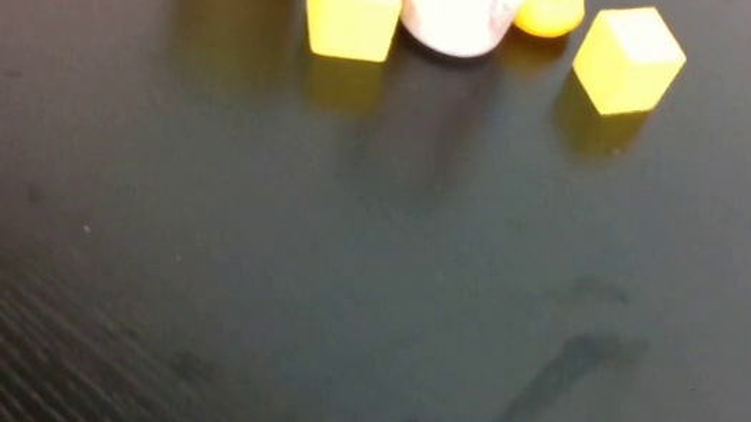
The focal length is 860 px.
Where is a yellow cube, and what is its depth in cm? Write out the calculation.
Location: (631, 57)
Edges: (599, 14), (654, 106)
Apparent size = √((654 - 599)² + (106 - 14)²) = 107 px
Real size ≈ 5.6 cm
Depth = focal length × real size / apparent size = 860 × 5.6 / 107 = 45.0 cm
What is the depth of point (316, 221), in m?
0.36
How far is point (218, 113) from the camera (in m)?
0.37
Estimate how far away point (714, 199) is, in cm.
44.1
